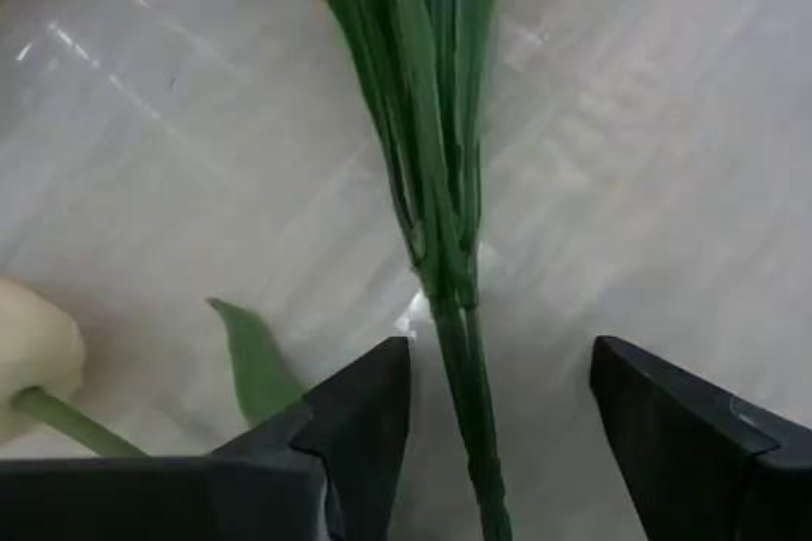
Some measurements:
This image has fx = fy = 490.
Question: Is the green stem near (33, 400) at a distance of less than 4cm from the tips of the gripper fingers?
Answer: No.

